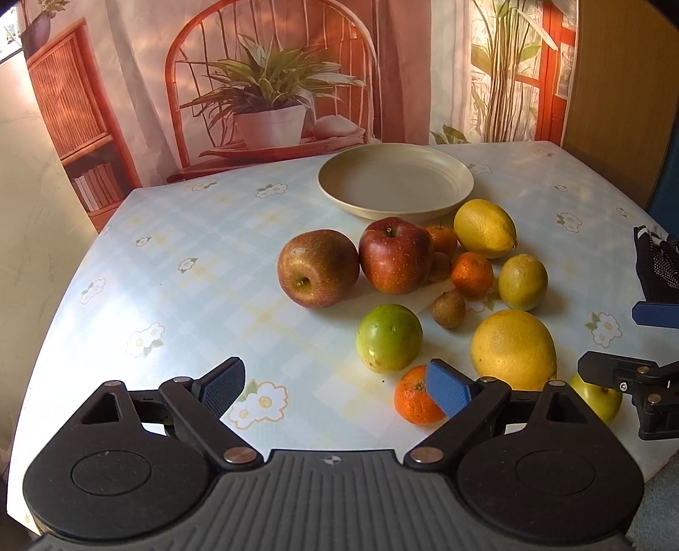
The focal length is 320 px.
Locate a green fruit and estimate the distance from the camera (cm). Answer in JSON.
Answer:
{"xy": [388, 336], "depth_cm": 19.6}

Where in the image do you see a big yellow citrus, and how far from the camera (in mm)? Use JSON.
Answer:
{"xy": [513, 349], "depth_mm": 169}

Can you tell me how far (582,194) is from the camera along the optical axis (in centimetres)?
36.0

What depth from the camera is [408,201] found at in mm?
362

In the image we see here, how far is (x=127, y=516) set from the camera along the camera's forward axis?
3.5cm

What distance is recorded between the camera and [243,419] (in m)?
0.206

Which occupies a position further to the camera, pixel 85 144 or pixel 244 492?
pixel 85 144

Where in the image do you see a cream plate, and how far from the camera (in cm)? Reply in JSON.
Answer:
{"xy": [395, 182], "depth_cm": 39.3}

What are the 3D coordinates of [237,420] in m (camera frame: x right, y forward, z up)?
(-0.068, 0.205, -0.096)

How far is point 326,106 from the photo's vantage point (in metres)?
0.536

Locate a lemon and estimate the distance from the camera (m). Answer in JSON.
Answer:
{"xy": [484, 229], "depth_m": 0.257}

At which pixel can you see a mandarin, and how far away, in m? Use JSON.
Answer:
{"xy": [415, 396], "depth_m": 0.177}

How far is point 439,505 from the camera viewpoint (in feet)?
0.145

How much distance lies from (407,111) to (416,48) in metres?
0.141

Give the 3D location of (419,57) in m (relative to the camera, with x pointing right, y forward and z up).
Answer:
(0.168, 0.476, 0.441)

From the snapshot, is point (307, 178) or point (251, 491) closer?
point (251, 491)

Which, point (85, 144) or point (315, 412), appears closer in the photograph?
point (315, 412)

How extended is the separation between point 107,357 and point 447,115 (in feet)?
2.356

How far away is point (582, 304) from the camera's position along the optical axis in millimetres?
233

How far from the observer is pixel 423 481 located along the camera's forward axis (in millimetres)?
51

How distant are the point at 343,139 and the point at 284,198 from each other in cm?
27.2

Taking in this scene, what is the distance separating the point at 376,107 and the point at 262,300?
476 millimetres
